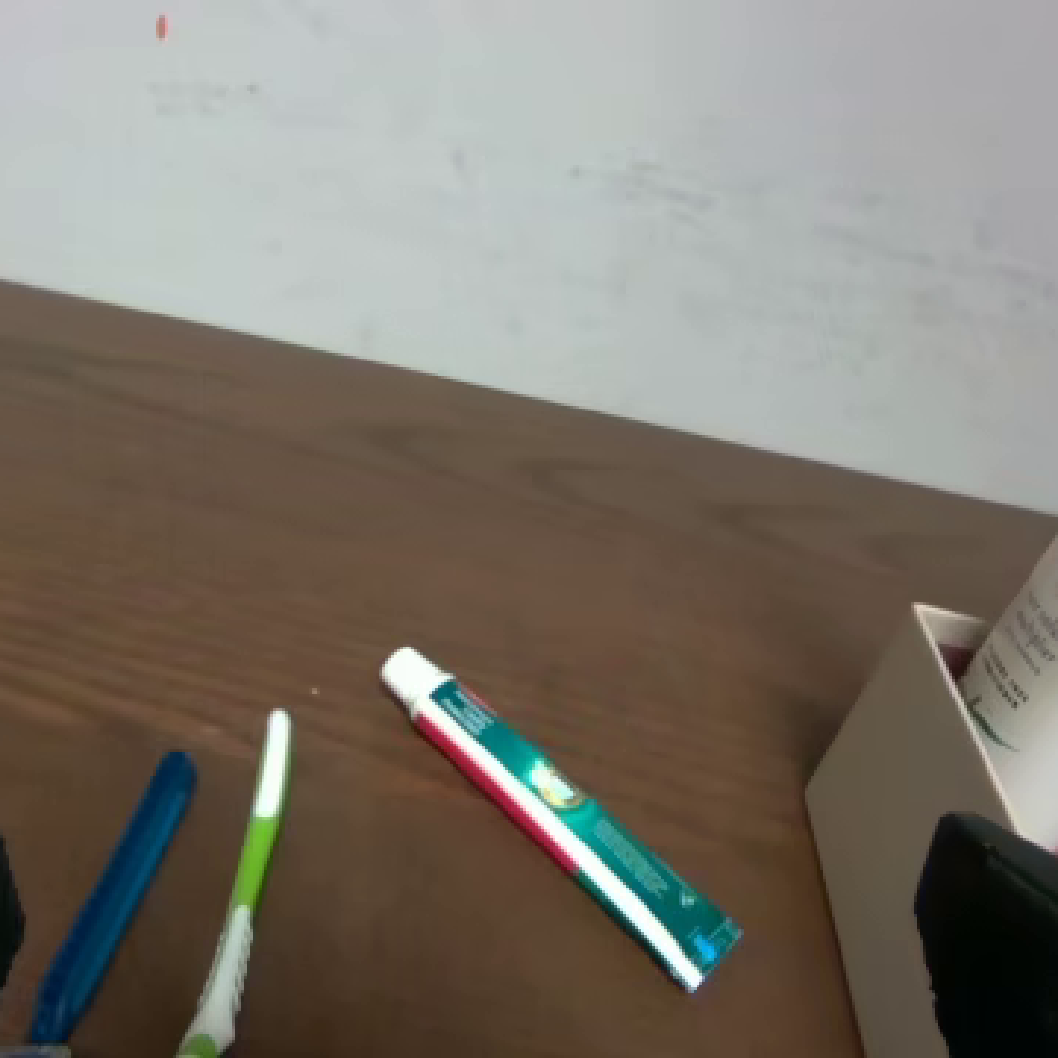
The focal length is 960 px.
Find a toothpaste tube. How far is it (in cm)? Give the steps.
Position in the image: (668, 915)
Edge pixels: (397, 651), (717, 963)
Apparent span = sqrt((717 - 397)^2 + (963 - 651)^2) = 447 px
Actual span ≈ 14.5 cm
Distance = focal length * actual span / apparent span = 960 * 14.5 / 447 = 31.1 cm
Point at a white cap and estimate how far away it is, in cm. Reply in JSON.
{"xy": [409, 674], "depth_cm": 34.2}
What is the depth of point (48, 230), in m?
0.585
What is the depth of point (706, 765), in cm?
36.1
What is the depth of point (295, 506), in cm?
45.3
